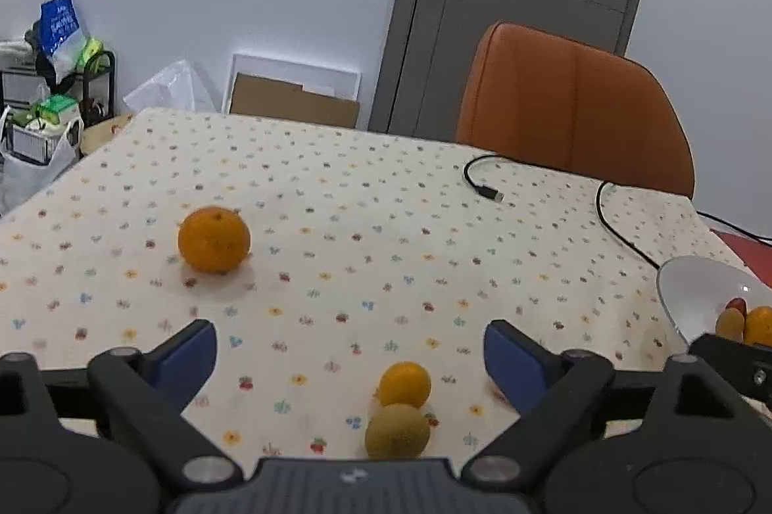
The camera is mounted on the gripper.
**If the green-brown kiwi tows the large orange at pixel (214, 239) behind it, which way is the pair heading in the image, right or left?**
right

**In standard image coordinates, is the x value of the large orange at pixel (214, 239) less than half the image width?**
yes

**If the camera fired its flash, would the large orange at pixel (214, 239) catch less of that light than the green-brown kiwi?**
yes

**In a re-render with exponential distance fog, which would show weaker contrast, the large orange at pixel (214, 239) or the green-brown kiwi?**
the large orange

